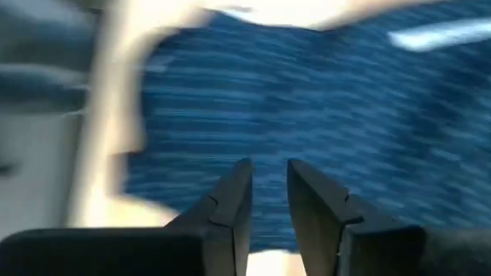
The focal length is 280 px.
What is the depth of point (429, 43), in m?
0.220
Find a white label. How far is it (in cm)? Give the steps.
Position in the image: (435, 36)
Edge pixels: (450, 22), (454, 44)
Size in pixels = √((454 - 450)² + (44 - 22)²) = 22 px
Real size ≈ 1.8 cm
Depth = focal length · real size / size in pixels = 280 · 1.8 / 22 = 22.9 cm
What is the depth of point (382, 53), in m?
0.224
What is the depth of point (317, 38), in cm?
23.2
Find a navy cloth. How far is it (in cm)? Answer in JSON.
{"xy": [394, 114], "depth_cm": 21.9}
